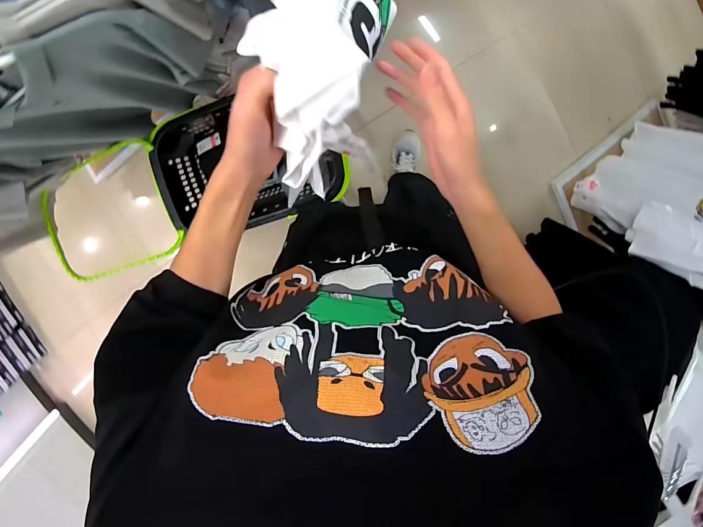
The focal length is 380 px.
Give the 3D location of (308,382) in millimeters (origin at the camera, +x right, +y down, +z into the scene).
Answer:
(-30, 87, 269)

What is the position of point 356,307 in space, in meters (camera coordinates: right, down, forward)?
(0.005, 0.041, 0.357)

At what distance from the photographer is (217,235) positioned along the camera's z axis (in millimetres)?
357

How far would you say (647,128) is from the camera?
3.104 feet

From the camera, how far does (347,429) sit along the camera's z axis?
0.24 metres

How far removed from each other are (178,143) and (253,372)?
2.947ft

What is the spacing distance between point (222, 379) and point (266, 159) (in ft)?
0.66

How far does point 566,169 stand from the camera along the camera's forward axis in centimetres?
140.9

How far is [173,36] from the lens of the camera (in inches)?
18.39

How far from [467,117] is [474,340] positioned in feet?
0.67

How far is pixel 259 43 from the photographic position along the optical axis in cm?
25.6

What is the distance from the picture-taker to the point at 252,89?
0.27m

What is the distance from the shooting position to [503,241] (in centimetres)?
37.4

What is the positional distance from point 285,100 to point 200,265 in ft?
0.63

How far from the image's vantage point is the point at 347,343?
0.31 metres

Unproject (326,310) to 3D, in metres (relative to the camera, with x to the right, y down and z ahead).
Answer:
(-0.022, 0.043, 0.347)
